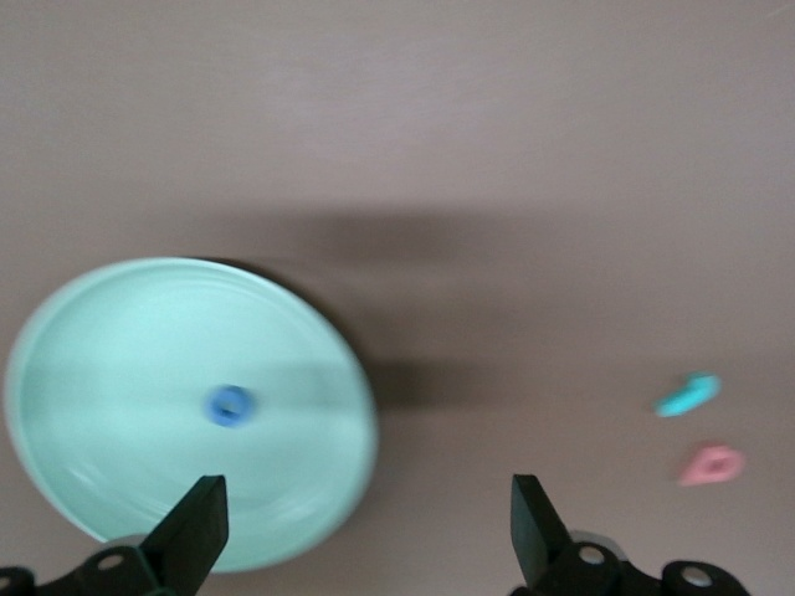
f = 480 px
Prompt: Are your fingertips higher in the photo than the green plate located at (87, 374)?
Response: No.

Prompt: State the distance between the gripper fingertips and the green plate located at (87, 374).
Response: Around 208 millimeters, I'd say.

